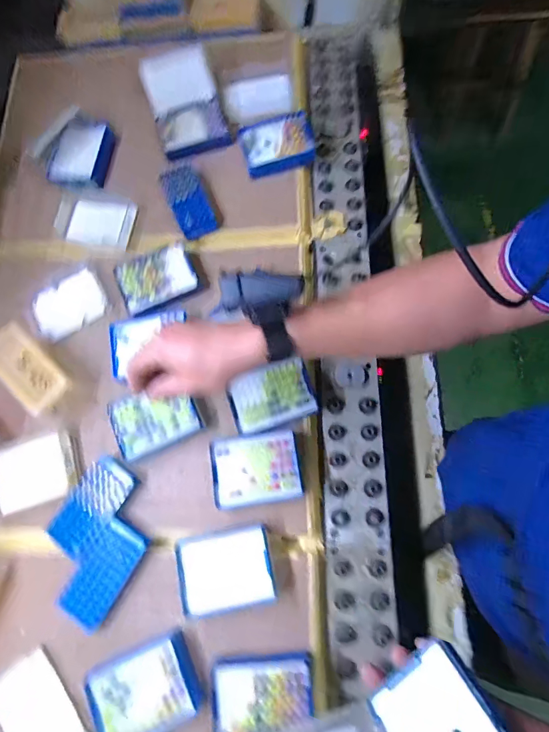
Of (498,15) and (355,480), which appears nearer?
(355,480)

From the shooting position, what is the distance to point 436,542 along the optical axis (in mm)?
461

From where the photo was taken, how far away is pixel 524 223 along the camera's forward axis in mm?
307

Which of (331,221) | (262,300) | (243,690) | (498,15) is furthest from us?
(498,15)

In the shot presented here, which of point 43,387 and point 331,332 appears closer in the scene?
point 331,332

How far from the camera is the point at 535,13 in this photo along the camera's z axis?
1310 mm

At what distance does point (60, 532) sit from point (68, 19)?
0.981 metres

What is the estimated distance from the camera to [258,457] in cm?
47.7

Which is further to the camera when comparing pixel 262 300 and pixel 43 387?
pixel 43 387

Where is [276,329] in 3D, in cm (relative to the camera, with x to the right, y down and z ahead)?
(0.2, -3.4, 36.0)

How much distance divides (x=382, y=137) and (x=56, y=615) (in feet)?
2.923

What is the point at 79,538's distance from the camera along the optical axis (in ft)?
1.546

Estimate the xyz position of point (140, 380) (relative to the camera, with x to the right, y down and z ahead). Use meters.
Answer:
(-0.139, 0.015, 0.407)

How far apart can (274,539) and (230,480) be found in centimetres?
8.9

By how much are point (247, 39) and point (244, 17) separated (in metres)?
0.061

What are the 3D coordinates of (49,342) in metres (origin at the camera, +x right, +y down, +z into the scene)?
(-0.323, -0.034, 0.566)

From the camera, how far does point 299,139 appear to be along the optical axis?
594 millimetres

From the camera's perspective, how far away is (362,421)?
518 mm

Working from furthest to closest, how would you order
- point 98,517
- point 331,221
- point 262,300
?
point 331,221 → point 98,517 → point 262,300

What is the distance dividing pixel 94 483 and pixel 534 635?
1.512ft

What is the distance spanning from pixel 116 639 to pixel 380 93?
94.4 cm

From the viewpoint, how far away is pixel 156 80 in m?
0.627

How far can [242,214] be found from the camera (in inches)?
27.89
